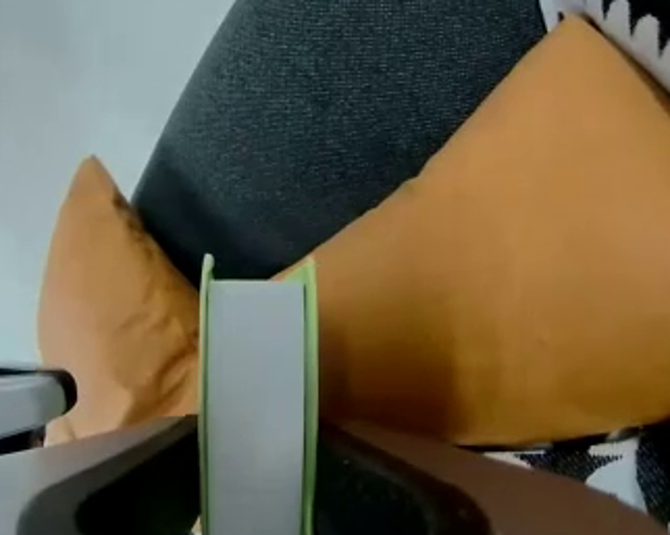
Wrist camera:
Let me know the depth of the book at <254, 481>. About 0.075 meters.
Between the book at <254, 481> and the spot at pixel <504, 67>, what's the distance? About 0.230 meters.
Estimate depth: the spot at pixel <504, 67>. About 0.163 meters.
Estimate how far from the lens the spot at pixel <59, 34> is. About 0.209 meters.
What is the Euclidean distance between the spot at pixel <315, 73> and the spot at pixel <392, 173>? About 0.085 meters.
